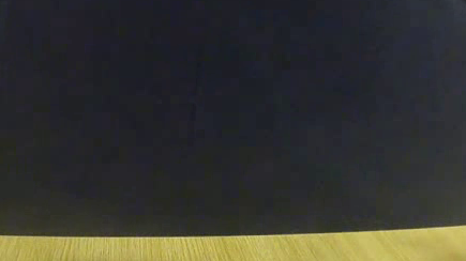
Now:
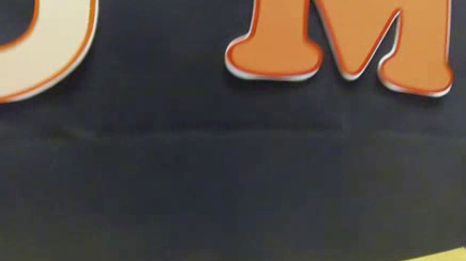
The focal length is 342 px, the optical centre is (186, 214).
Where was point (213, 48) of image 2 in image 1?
out of view
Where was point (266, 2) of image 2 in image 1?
out of view
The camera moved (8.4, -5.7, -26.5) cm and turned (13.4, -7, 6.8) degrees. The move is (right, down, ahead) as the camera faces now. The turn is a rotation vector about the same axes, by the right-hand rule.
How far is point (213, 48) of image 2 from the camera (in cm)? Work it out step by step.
Match in image 1: out of view, so can't triangulate
Estimated depth ≈ 34.5 cm
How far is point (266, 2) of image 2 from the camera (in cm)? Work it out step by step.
Match in image 1: out of view, so can't triangulate
Estimated depth ≈ 31.3 cm
